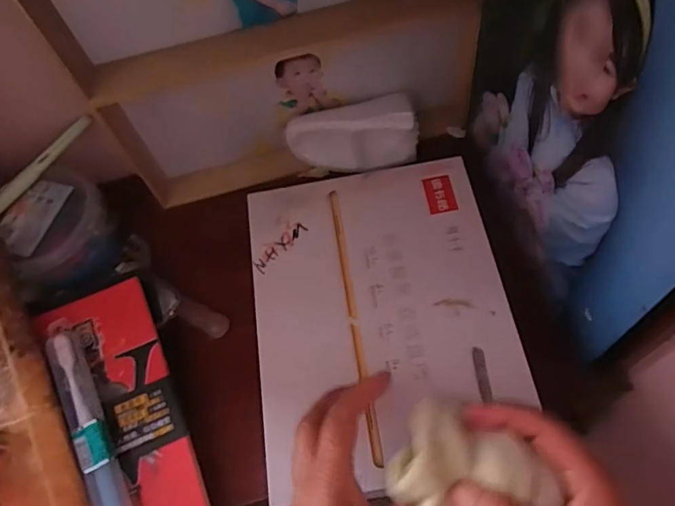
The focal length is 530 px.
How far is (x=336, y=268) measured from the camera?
0.481 metres

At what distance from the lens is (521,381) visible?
1.359 feet

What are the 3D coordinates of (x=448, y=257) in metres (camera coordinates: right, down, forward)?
(0.100, 0.004, 0.471)

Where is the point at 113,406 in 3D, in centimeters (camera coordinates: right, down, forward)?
(-19.0, 13.0, 45.8)

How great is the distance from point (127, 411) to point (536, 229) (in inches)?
15.66

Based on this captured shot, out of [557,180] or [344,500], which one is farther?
[557,180]

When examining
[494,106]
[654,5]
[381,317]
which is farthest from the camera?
[494,106]

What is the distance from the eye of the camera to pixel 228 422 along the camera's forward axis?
0.509 metres

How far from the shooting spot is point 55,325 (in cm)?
47.5

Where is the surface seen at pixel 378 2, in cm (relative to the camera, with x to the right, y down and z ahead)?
(3.7, -22.6, 47.8)

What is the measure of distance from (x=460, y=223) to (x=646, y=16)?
24.3 cm

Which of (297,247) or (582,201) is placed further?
(297,247)

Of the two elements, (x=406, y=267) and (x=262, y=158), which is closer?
(x=406, y=267)

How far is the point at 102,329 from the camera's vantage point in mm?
484

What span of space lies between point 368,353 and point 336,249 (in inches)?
4.05

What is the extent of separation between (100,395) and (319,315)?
19.8cm

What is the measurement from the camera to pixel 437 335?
17.36 inches

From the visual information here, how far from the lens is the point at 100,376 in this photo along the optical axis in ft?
1.542

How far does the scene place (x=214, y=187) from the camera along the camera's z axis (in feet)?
1.993

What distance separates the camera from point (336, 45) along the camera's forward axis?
51.5 centimetres

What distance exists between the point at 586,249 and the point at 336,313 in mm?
208

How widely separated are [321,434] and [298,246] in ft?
0.696

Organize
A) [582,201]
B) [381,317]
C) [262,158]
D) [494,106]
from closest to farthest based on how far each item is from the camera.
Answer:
[582,201], [381,317], [494,106], [262,158]
